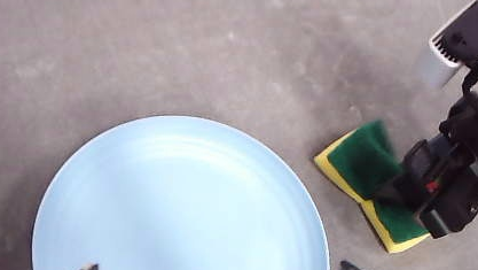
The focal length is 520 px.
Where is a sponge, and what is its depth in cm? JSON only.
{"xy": [359, 162], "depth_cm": 42.2}
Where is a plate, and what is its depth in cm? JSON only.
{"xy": [201, 229], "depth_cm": 38.6}
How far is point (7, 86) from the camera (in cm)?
40.8
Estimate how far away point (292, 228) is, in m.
0.398
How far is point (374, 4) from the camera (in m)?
0.571
